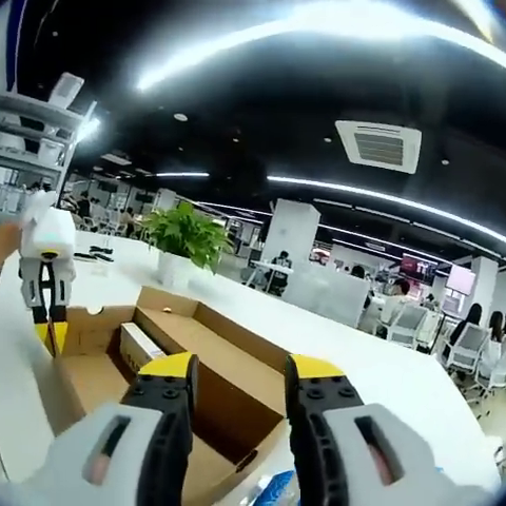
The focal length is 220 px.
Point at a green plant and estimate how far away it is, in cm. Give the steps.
Location: (181, 232)
Opposite edges: (174, 254), (201, 215)
Span in pixels = √((201 − 174)² + (254 − 215)²) = 47 px
Real span ≈ 17.8 cm
Depth = focal length × real span / span in pixels = 220 × 17.8 / 47 = 83.3 cm
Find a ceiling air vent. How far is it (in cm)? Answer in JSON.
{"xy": [386, 147], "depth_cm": 182.2}
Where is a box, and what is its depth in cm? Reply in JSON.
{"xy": [238, 421], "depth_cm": 20.4}
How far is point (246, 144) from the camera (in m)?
3.300
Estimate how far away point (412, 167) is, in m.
1.874
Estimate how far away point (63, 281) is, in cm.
23.1
